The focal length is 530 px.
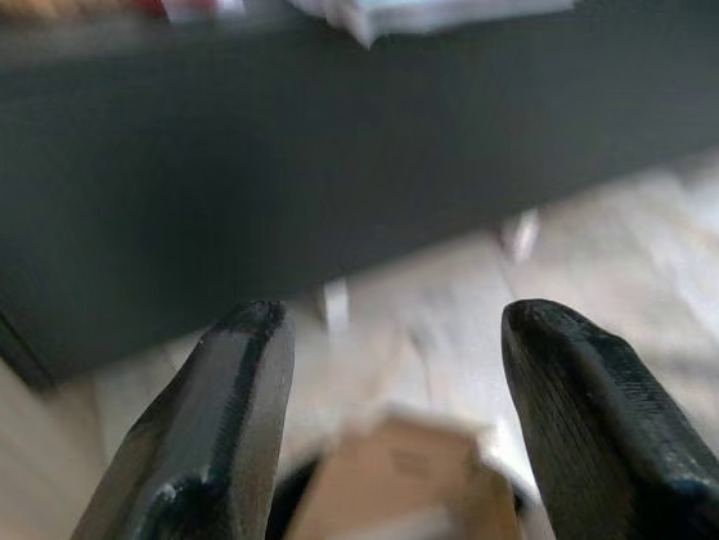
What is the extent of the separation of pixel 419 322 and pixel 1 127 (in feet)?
2.183

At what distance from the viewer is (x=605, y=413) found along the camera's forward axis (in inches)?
2.49

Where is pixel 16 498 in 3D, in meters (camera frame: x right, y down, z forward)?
(-0.289, 0.192, 0.431)

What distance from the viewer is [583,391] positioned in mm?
68

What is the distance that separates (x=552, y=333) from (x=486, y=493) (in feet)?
1.315

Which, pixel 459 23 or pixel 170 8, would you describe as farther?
pixel 459 23

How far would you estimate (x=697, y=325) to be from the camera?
0.909 meters

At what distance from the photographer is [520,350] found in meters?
0.090

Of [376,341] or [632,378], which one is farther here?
[376,341]

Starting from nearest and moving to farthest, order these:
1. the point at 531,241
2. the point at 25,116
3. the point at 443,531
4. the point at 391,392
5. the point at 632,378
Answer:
1. the point at 632,378
2. the point at 25,116
3. the point at 443,531
4. the point at 391,392
5. the point at 531,241

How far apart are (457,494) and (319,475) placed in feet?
0.415

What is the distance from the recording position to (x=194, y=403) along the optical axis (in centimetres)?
6.4

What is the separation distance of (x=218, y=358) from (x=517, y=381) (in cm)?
5.3

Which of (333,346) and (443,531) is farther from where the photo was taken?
(333,346)

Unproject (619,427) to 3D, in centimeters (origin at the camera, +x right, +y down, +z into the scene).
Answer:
(3.1, 1.9, 6.1)

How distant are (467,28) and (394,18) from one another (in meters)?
0.104

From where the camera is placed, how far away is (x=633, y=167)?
0.812 m

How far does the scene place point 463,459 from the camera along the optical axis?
0.430 m

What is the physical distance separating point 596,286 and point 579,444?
980 millimetres

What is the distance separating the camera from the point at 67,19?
363 millimetres

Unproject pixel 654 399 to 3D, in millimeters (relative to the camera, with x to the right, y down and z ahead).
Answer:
(37, 16, 64)

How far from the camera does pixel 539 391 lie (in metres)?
0.082

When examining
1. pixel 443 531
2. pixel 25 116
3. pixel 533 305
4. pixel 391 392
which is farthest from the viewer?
pixel 391 392
